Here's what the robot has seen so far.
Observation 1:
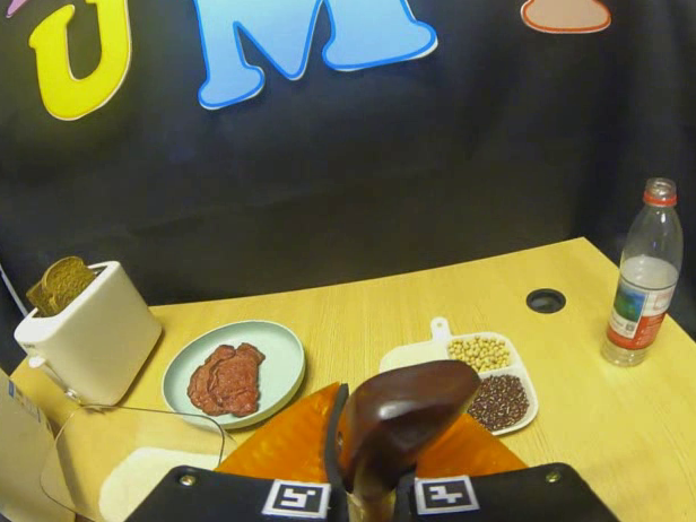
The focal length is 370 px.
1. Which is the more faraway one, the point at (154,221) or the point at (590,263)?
the point at (154,221)
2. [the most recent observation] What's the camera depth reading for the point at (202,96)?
about 42.4 cm
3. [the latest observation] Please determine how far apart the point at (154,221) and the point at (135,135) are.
about 16.2 cm
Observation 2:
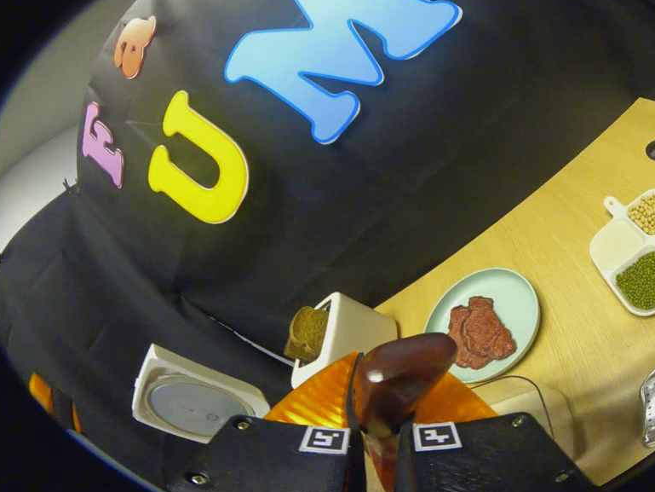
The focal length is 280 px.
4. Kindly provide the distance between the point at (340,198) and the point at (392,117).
about 18.6 cm
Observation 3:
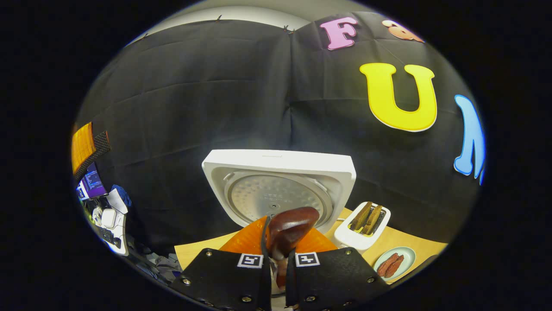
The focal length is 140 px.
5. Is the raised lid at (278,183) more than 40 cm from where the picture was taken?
no
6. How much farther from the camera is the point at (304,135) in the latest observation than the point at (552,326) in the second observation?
43.5 cm
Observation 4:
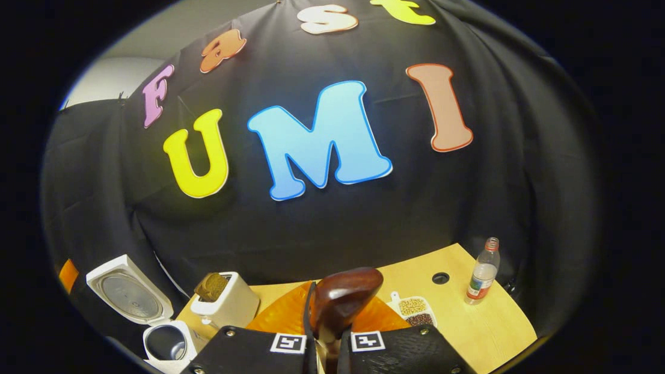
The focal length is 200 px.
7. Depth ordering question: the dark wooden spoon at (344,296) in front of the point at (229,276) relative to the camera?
yes
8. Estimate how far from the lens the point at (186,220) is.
about 54.7 cm
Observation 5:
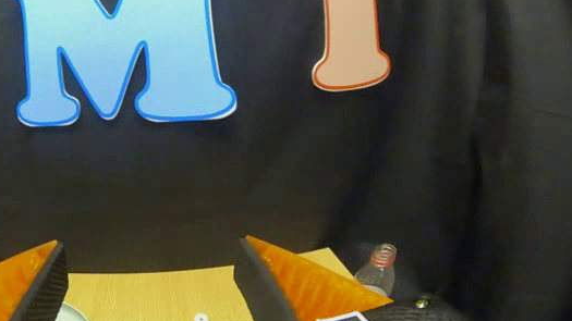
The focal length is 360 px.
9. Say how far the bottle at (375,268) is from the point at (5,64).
about 59.3 cm
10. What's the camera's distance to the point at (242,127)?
about 51.6 cm
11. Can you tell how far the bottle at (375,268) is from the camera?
about 38.4 cm
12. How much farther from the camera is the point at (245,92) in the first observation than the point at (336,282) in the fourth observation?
34.4 cm
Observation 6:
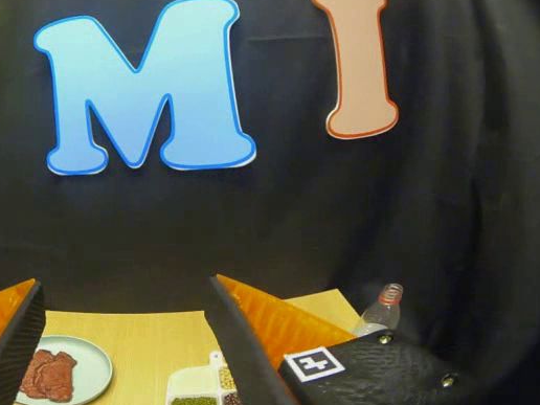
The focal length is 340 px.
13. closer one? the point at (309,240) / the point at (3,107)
the point at (3,107)
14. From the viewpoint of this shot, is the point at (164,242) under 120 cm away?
yes
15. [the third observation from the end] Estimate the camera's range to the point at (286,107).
about 46.0 cm
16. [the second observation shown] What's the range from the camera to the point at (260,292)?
about 71.2 cm
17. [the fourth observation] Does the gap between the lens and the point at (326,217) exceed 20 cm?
yes
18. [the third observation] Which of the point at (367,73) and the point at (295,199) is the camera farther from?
the point at (367,73)
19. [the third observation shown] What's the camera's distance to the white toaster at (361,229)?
about 25.4 cm
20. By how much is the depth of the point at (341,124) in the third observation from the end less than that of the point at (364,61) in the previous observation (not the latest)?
8.8 cm
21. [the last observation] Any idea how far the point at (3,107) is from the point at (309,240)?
about 59.8 cm
